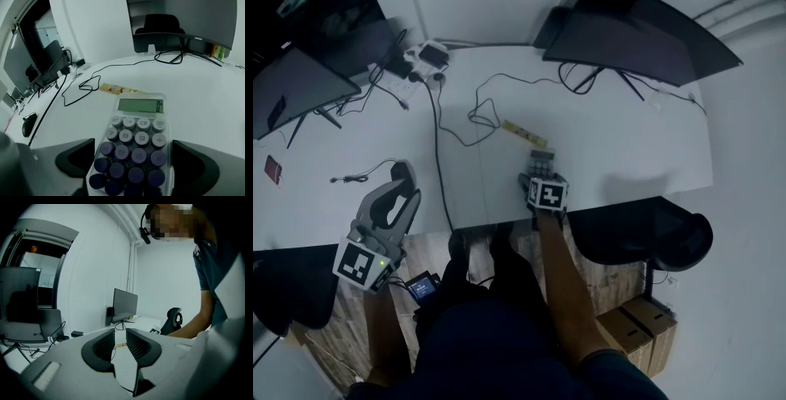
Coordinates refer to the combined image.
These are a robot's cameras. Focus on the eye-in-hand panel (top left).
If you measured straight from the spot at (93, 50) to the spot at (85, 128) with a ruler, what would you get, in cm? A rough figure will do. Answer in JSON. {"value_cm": 53}
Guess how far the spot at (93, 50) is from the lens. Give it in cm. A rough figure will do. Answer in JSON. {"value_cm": 49}
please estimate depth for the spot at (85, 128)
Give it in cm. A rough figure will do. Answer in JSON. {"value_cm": 14}
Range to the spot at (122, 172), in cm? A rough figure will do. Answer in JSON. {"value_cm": 6}
